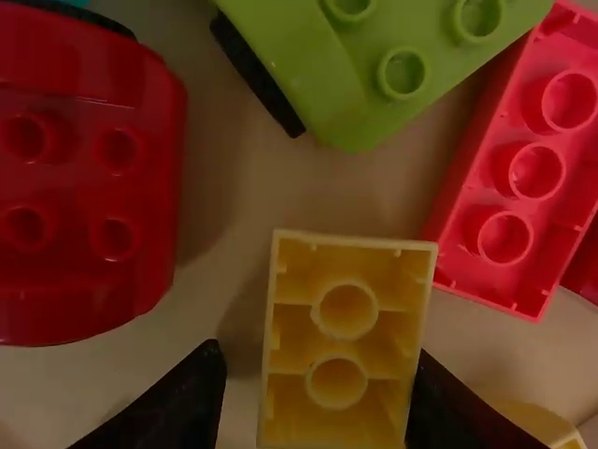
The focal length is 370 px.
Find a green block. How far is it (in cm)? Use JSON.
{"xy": [327, 94], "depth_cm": 6.2}
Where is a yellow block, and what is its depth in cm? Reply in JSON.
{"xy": [341, 303], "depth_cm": 8.1}
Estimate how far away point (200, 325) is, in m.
0.098
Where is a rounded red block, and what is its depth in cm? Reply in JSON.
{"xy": [85, 271], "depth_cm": 6.7}
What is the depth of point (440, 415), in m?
0.065
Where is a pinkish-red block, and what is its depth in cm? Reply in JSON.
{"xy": [514, 235], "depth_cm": 8.7}
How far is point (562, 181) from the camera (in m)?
0.082
